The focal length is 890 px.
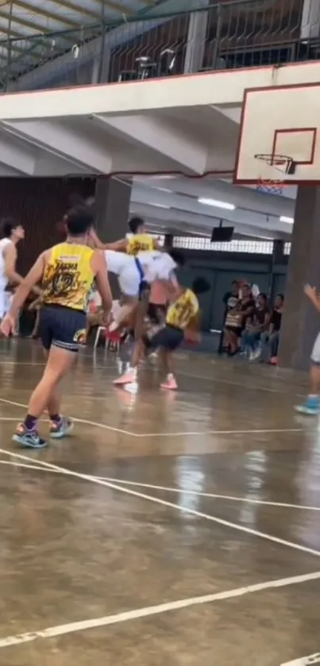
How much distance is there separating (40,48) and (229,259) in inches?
536

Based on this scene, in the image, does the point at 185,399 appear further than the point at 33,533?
Yes

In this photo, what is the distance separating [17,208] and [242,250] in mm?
14468

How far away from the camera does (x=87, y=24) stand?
63.9ft

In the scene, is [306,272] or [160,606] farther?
[306,272]

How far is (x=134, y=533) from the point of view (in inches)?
164

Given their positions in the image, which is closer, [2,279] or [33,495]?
[33,495]

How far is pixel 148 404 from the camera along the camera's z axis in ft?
29.3

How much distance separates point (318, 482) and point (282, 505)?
885 millimetres

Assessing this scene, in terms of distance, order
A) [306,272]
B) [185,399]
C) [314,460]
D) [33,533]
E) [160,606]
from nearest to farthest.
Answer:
[160,606] → [33,533] → [314,460] → [185,399] → [306,272]

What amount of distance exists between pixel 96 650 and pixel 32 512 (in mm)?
1649

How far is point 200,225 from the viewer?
2997 cm

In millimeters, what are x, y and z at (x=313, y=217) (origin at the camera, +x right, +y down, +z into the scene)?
(2855, -2145, 16531)

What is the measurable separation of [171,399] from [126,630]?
6.63 metres

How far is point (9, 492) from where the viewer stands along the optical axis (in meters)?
4.71

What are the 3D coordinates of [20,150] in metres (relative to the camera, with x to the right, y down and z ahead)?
(-3.08, -4.02, 19.55)

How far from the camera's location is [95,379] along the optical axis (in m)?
10.7

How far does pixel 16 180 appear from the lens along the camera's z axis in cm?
2080

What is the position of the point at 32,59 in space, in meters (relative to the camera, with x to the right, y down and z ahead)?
(-3.01, -6.44, 20.92)

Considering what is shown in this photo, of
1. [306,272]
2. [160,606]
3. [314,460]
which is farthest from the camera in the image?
[306,272]

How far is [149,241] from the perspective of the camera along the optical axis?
10.5 metres

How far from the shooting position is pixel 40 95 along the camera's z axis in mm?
15469

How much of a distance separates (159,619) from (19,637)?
0.52 m
